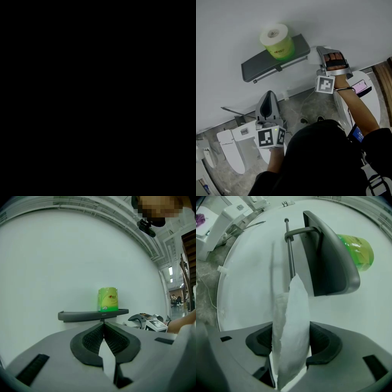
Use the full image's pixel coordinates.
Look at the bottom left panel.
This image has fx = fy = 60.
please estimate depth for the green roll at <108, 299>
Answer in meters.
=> 0.228 meters.
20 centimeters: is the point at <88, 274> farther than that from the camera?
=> Yes.
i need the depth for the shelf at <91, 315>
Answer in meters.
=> 0.173 meters.
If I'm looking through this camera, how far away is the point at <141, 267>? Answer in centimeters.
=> 64.2 centimeters.
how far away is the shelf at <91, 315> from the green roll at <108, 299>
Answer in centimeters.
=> 9.4 centimeters.
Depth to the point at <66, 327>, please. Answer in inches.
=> 8.4 inches.
